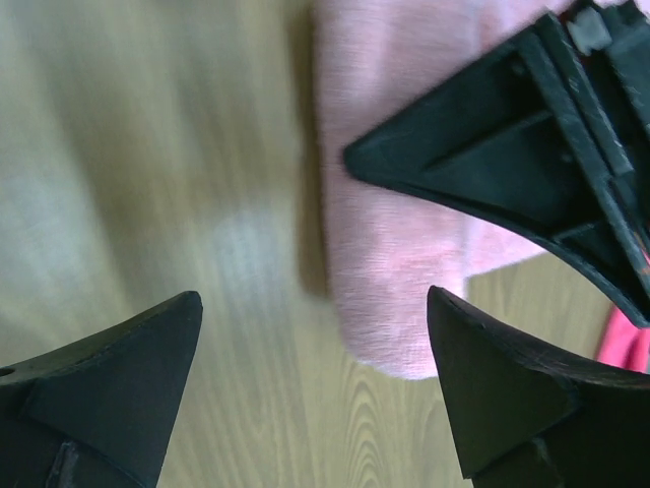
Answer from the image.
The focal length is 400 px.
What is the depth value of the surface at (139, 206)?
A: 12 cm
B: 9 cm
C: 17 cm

C

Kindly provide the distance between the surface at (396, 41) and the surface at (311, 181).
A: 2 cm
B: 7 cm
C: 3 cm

B

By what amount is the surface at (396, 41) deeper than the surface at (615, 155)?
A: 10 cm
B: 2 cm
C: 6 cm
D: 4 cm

C

